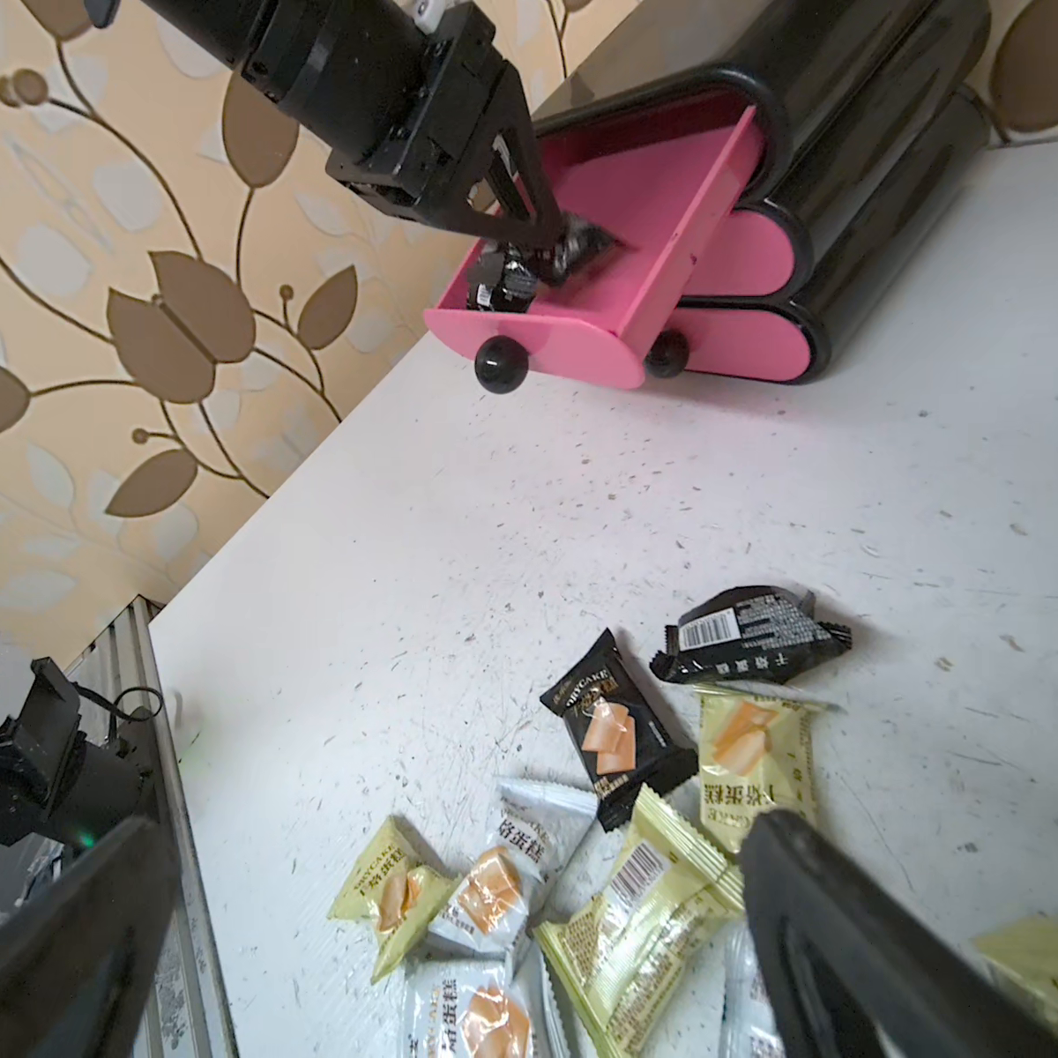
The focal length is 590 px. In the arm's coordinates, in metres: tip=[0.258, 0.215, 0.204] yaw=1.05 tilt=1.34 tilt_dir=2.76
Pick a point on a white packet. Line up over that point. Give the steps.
White packet: at (547, 813)
Going straight down, the gripper lands at: (737, 1056)
Offset right in the picture ≈ -0.055 m
Offset up in the picture ≈ 0.086 m
Picture right, in the arm's axes = (cos(yaw), sin(yaw)) = (cos(1.05), sin(1.05)) = (0.498, 0.867)
Picture up, in the arm's axes = (-sin(yaw), cos(yaw)) = (-0.867, 0.498)
Move = offset right × picture right + offset up × picture up = -0.055 × (0.498, 0.867) + 0.086 × (-0.867, 0.498) = (-0.102, -0.005) m
New position = tip + move = (0.258, 0.215) + (-0.102, -0.005) = (0.156, 0.210) m
Length of the move = √((-0.102)² + (-0.005)²) = 0.102 m
Already lined up (within 0.02 m)? 0.102 ≥ 0.02, so no
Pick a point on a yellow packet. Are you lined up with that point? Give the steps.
Yellow packet: at (670, 897)
Going straight down, the gripper lands at: (737, 1056)
Offset right in the picture ≈ -0.005 m
Offset up in the picture ≈ 0.041 m
Picture right, in the arm's axes = (cos(yaw), sin(yaw)) = (cos(1.05), sin(1.05)) = (0.498, 0.867)
Picture up, in the arm's axes = (-sin(yaw), cos(yaw)) = (-0.867, 0.498)
Move = offset right × picture right + offset up × picture up = -0.005 × (0.498, 0.867) + 0.041 × (-0.867, 0.498) = (-0.038, 0.016) m
New position = tip + move = (0.258, 0.215) + (-0.038, 0.016) = (0.220, 0.231) m
Length of the move = √((-0.038)² + 0.016²) = 0.041 m
Lined up (within 0.02 m)? 0.041 ≥ 0.02, so no
